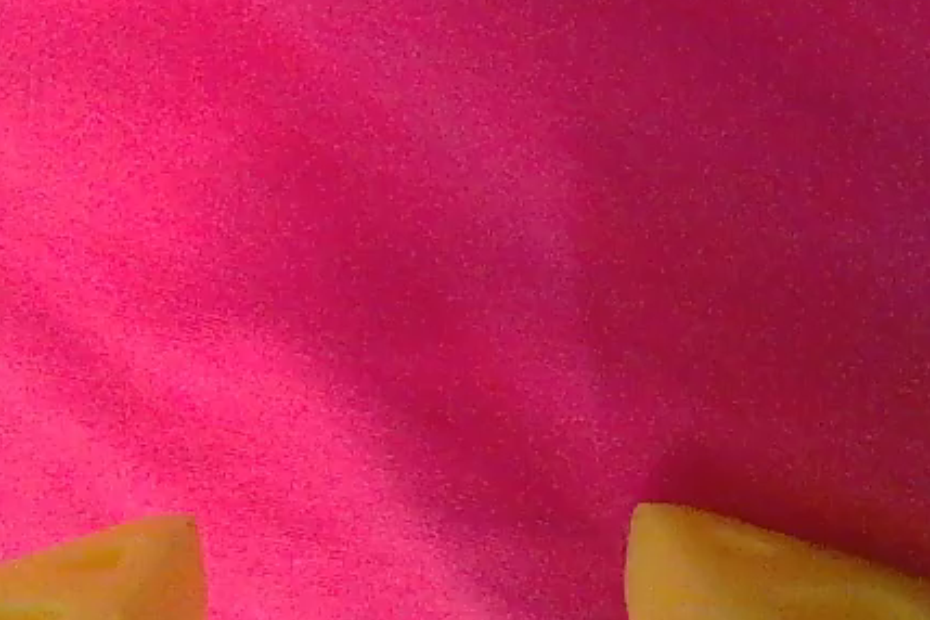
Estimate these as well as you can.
whats the distance to the cloth at (363, 100) from the gripper fingers
[meters]
Answer:
0.053 metres away.
